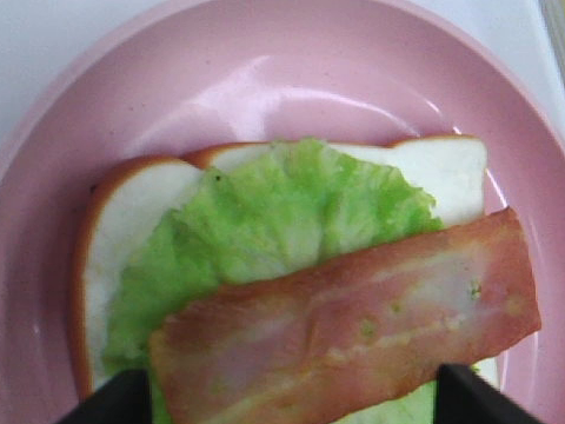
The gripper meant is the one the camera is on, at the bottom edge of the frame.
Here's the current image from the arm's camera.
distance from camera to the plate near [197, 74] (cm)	16.4
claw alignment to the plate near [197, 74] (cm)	left: 2.5 and up: 6.2
